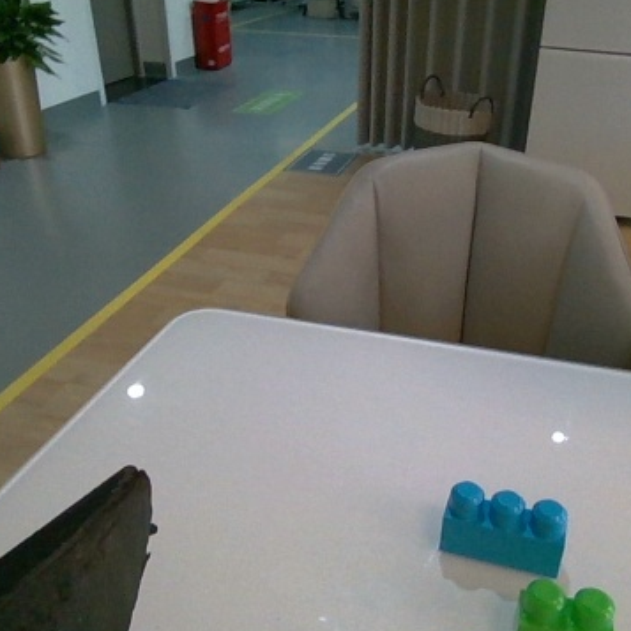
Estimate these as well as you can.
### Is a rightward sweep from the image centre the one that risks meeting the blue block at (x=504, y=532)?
yes

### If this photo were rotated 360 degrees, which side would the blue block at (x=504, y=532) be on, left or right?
right

